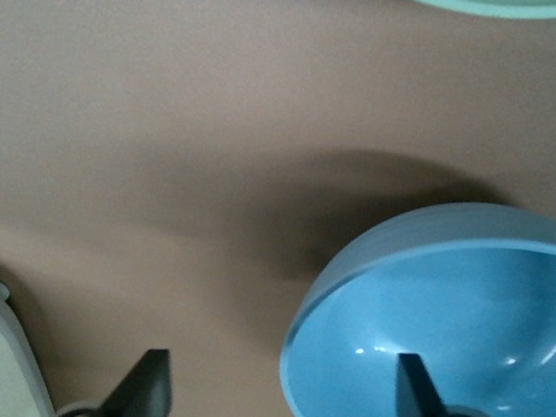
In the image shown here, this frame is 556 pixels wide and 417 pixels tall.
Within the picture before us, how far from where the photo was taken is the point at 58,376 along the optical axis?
29.0 centimetres

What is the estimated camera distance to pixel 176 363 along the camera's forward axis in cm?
26.5

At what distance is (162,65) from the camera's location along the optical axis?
0.171m

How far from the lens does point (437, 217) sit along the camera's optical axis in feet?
0.464

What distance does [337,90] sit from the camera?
0.540 ft

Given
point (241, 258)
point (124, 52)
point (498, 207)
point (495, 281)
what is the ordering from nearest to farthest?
point (498, 207)
point (124, 52)
point (495, 281)
point (241, 258)

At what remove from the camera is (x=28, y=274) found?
244 millimetres

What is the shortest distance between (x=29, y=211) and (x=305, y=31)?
151mm

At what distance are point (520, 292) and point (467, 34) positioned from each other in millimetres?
111

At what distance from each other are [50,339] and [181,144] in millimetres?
158

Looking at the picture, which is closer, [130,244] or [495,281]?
[495,281]

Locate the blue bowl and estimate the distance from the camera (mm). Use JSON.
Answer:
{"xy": [490, 334], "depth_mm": 204}

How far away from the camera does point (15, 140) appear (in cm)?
20.1

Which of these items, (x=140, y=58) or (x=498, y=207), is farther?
(x=140, y=58)

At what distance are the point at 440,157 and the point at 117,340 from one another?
19.7 cm

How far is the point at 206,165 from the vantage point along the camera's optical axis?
19.1 cm

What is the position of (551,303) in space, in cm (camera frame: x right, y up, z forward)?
(11.6, -4.0, 18.8)

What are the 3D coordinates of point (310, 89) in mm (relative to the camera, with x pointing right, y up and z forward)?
(12, 42, 166)
